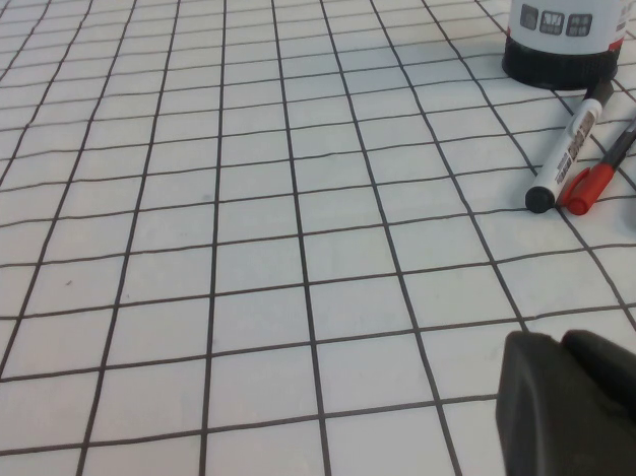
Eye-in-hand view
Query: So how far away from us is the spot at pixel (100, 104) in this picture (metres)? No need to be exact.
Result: 0.49 metres
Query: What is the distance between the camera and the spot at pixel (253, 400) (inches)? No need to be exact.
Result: 10 inches
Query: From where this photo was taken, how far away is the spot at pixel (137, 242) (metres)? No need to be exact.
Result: 0.35 metres
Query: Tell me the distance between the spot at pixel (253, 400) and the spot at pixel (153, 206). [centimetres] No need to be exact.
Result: 16 centimetres
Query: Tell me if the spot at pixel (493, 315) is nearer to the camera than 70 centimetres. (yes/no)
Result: yes
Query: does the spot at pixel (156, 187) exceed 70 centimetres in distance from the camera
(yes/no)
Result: no
